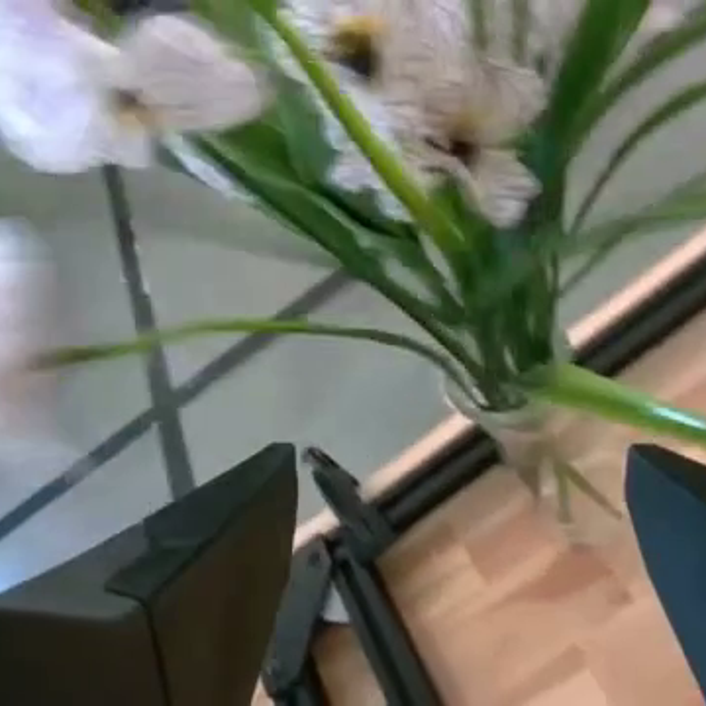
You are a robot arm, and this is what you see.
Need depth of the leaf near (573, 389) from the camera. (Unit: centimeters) Maybe 20.9 centimetres.
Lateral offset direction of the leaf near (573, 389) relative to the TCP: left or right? right
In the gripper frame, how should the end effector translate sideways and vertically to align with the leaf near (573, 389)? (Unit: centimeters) Move 4.4 centimetres right and 2.6 centimetres down.
